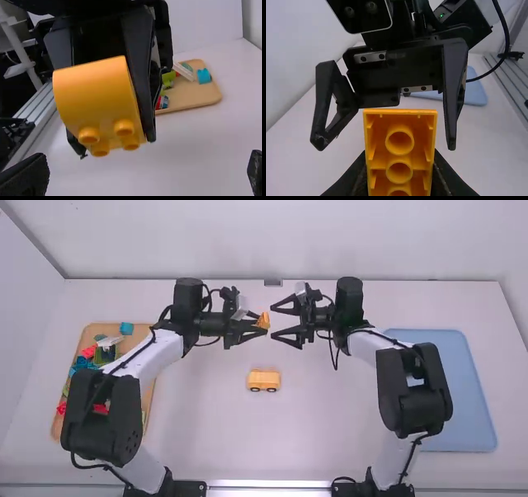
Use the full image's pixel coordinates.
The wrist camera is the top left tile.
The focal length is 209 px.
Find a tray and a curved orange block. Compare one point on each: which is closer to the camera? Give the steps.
Tray: pixel (203, 96), depth ~ 52.8 cm
Curved orange block: pixel (94, 93), depth ~ 8.8 cm
Depths: 8.8 < 52.8
Answer: curved orange block
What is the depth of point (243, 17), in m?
0.791
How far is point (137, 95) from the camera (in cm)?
11.1
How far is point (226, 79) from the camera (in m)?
0.577
